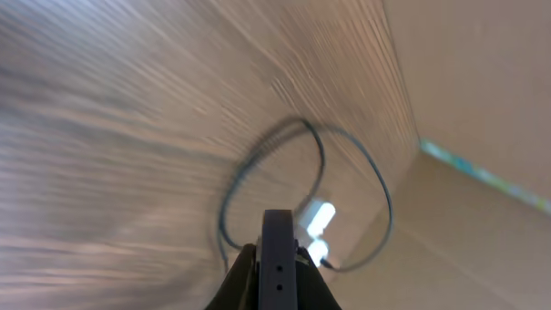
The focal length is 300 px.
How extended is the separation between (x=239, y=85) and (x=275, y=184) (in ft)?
0.544

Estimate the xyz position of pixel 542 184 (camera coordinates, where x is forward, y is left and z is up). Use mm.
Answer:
(560, -519, -58)

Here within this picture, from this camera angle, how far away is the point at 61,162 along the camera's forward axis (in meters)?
0.204

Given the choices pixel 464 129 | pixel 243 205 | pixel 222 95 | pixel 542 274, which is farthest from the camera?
pixel 542 274

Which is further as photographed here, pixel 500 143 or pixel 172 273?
pixel 500 143

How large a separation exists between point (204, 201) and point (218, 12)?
187 millimetres

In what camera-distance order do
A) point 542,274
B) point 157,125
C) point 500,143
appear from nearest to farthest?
point 157,125 → point 500,143 → point 542,274

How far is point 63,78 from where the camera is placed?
0.596ft

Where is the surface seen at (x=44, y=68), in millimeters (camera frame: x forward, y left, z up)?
(173, 135, 50)

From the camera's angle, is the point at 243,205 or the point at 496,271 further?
the point at 496,271

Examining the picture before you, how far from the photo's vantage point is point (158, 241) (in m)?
0.303

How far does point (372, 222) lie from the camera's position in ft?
2.689

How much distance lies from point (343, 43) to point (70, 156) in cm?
30.0

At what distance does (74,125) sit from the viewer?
19.8 cm

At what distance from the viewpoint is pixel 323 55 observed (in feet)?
1.112

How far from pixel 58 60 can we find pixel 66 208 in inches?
4.31

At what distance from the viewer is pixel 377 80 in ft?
1.492

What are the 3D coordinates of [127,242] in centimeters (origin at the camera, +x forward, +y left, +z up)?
(27.6, 13.7, -8.1)

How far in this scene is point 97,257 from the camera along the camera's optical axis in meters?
0.262

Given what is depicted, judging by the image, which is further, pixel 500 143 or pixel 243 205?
pixel 500 143

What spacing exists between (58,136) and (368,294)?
0.789 metres

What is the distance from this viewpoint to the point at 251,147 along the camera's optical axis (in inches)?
13.04

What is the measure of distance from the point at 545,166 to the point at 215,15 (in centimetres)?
58.5
